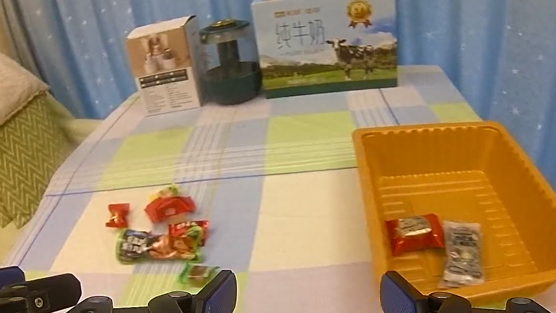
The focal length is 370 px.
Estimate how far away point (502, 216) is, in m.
0.40
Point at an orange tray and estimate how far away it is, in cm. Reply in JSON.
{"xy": [459, 171], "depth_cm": 48.0}
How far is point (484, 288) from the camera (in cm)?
26.2
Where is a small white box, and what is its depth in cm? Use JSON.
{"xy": [164, 53], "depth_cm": 66.2}
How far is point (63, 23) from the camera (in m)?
1.06
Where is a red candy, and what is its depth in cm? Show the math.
Pixel: (410, 233)
Edge pixels: (411, 216), (418, 249)
Size in pixels = √((418 - 411)² + (249 - 216)²) = 34 px
Actual size ≈ 3.6 cm
Depth = focal length × actual size / size in pixels = 370 × 3.6 / 34 = 39.2 cm
